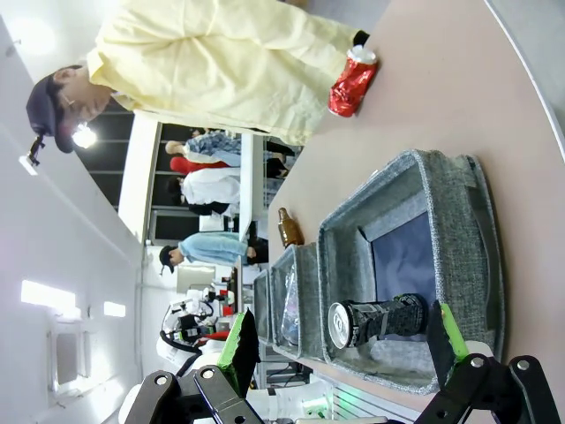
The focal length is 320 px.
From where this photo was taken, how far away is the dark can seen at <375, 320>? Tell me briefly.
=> 0.33 m, roughly.
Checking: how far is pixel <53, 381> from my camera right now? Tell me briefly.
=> Its depth is about 2.29 m.
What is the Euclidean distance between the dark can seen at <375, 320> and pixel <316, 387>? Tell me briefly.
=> About 0.80 m, straight-line.
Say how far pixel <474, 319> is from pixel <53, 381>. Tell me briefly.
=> About 3.44 m, straight-line.
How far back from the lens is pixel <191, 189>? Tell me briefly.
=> I'd estimate 4.12 m.
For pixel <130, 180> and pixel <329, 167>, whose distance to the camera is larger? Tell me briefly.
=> pixel <130, 180>
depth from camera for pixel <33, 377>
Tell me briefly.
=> Estimated at 1.98 m.
